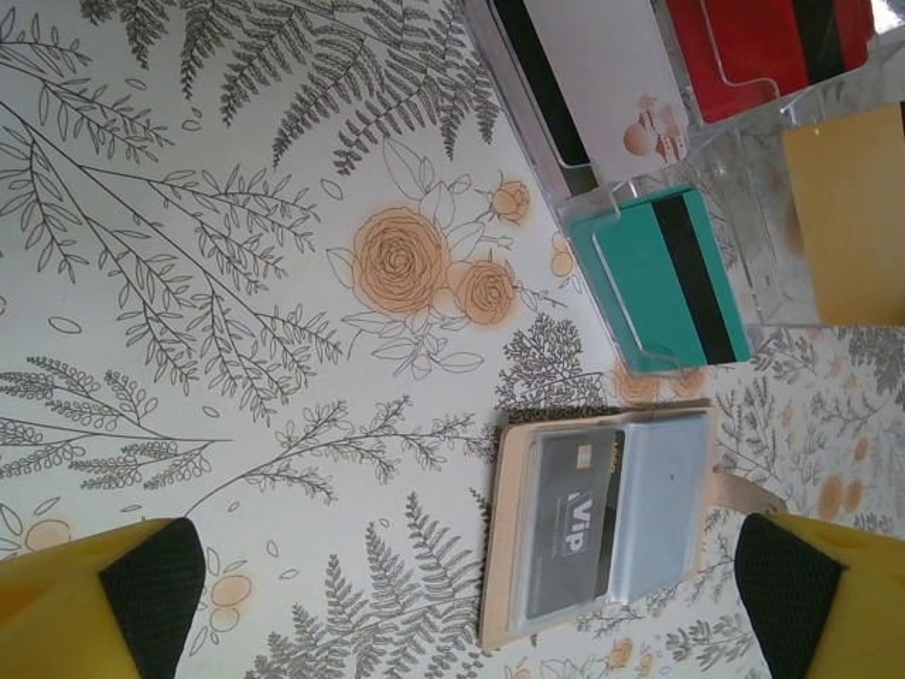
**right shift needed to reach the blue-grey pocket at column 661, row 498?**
yes

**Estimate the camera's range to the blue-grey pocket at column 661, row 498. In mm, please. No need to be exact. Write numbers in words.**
two hundred ninety millimetres

